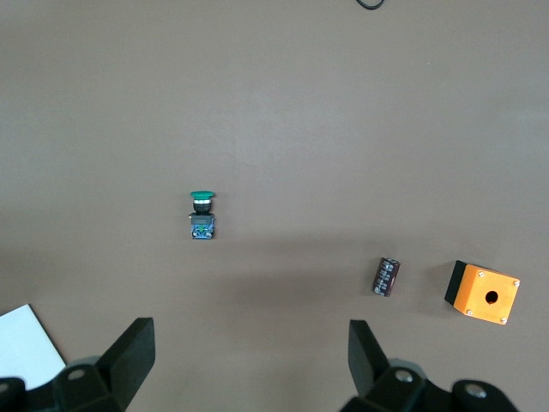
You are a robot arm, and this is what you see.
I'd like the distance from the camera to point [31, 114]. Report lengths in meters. About 0.558 m.
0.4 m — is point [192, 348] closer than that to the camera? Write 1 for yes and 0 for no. 0
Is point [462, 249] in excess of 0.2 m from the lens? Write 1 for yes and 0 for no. 1
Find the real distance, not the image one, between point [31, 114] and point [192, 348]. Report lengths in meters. About 0.492 m.
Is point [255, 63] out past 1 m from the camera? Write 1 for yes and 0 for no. 0
